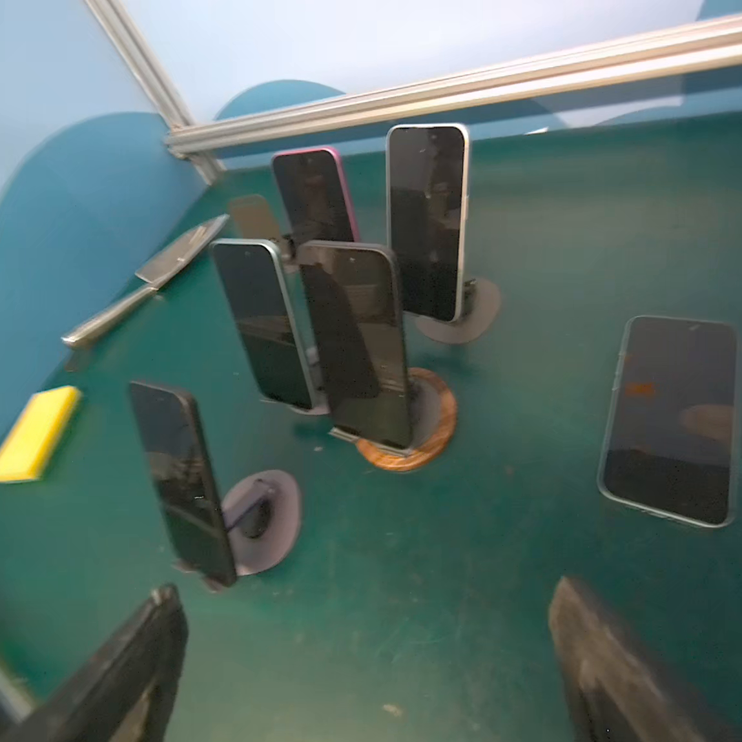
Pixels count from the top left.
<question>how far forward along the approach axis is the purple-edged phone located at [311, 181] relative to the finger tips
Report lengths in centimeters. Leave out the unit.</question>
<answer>34.3</answer>
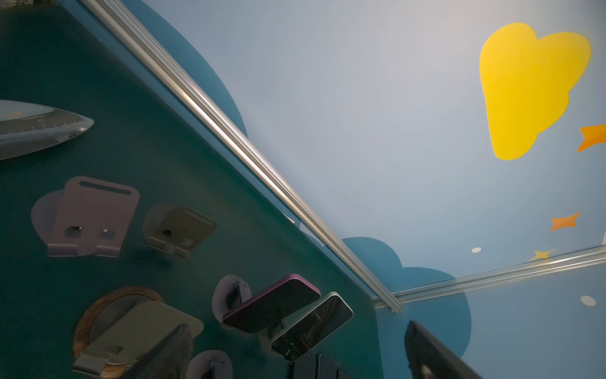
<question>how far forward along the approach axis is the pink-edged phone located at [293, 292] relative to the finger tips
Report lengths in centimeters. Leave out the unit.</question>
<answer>15.4</answer>
